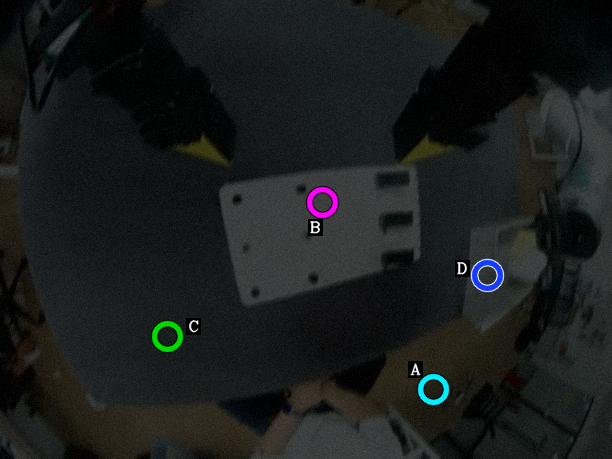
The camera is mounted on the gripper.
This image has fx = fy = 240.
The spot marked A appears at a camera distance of 1.758m.
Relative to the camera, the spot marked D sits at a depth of 0.390m.
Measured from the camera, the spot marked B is 0.316m away.
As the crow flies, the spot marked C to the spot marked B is 0.296m.
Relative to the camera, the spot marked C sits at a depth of 0.281m.
